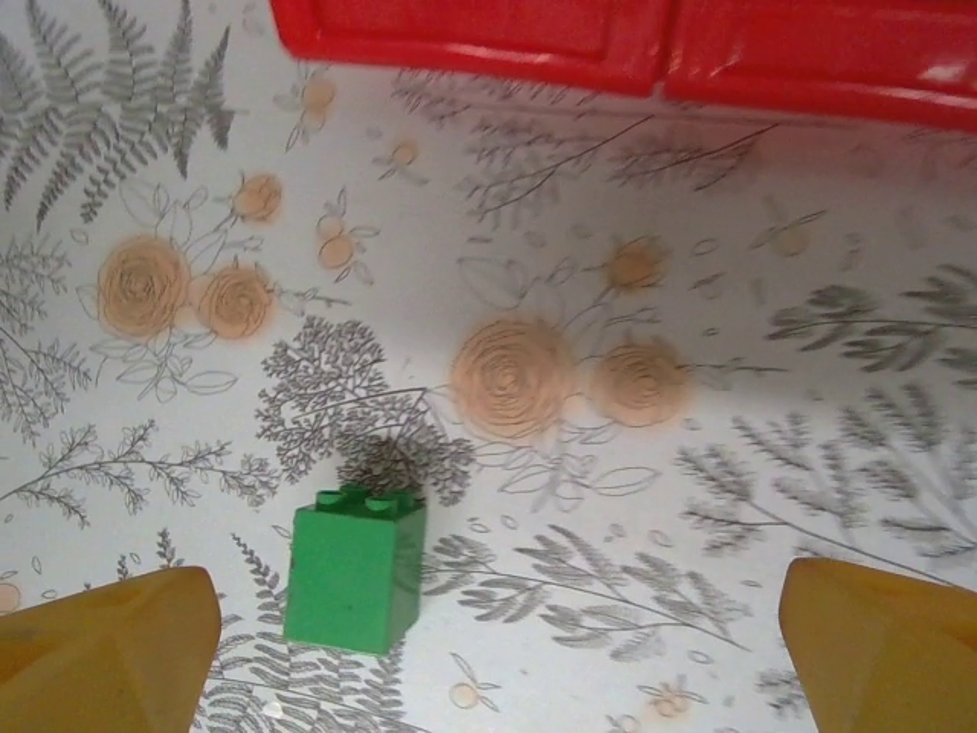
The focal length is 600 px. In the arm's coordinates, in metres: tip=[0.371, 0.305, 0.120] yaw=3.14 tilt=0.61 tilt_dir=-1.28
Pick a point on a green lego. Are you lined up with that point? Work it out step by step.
Green lego: pixel (357, 542)
Where the gripper would land, going straight down: (559, 518)
Error right in the picture ≈ -0.054 m
Error up in the picture ≈ -0.003 m
Picture right, in the arm's axes = (cos(yaw), sin(yaw)) = (cos(3.14), sin(3.14)) = (-1.000, 0.002)
Picture up, in the arm's axes = (-sin(yaw), cos(yaw)) = (-0.002, -1.000)
Move = error right × picture right + error up × picture up = -0.054 × (-1.000, 0.002) + (-0.003) × (-0.002, -1.000) = (0.054, 0.003) m
Target = tip + move = (0.371, 0.305) + (0.054, 0.003) = (0.425, 0.308) m
Length of the move = √(0.054² + 0.003²) = 0.054 m
Lined up (within 0.02 m)? 0.054 ≥ 0.02, so no
